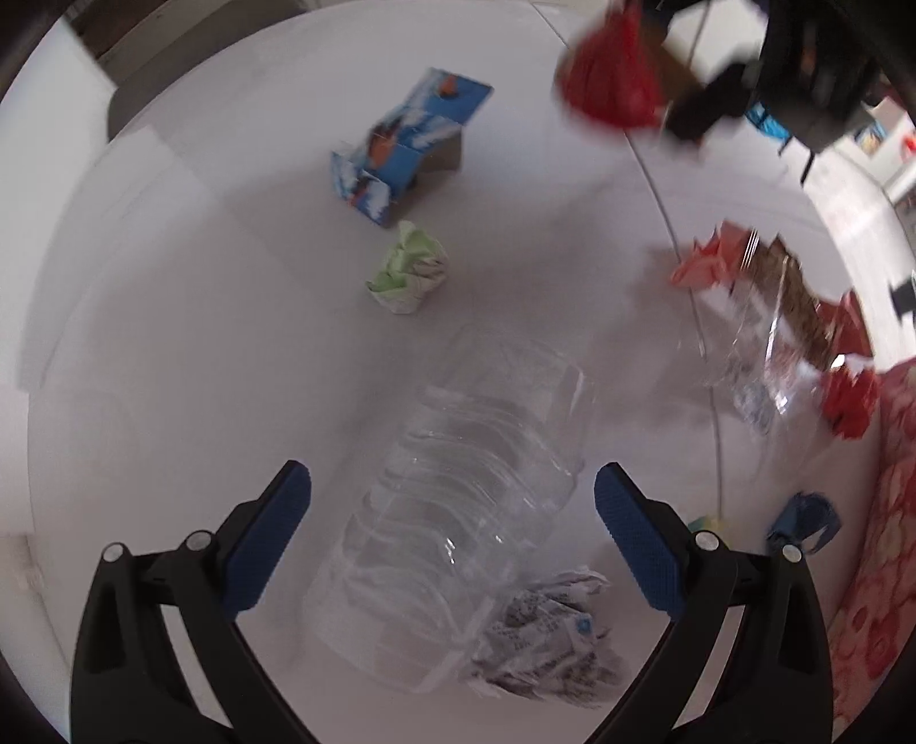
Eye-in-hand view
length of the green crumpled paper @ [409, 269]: 3.9 cm
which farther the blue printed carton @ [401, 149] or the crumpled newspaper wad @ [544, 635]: the blue printed carton
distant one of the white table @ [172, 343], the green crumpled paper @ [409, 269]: the white table
